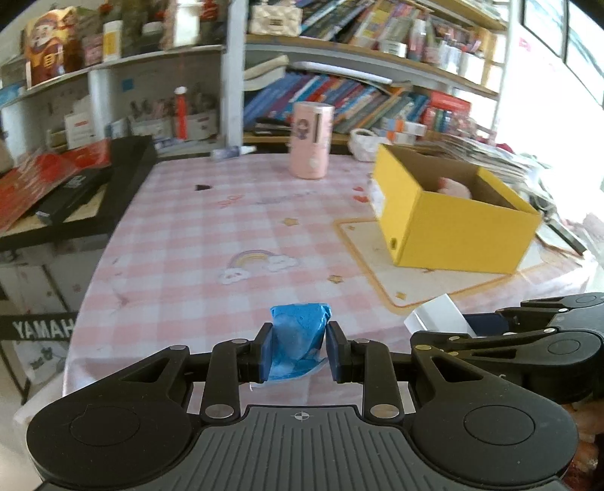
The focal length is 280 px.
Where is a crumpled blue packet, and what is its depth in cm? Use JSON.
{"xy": [298, 340], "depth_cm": 13.8}
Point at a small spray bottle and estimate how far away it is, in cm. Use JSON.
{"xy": [232, 152], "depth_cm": 66.6}
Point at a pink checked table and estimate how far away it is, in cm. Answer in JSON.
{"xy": [211, 241], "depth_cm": 39.5}
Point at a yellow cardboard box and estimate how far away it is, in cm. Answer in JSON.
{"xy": [453, 223], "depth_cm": 32.8}
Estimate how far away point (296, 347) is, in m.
0.137
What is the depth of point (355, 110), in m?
0.800
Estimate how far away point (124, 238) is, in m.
0.384
